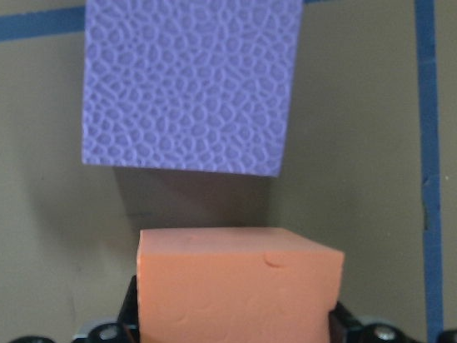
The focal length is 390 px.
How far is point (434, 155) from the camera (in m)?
0.188
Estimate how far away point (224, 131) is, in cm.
10.9
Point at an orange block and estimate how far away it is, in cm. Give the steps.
Location: (235, 300)
Endpoints: (139, 313), (327, 313)
Span in pixels = 327 - 139 = 188 px
Physical span ~ 5.9 cm
Depth = focal length * physical span / span in pixels = 390 * 5.9 / 188 = 12.2 cm
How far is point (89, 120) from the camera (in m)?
0.105
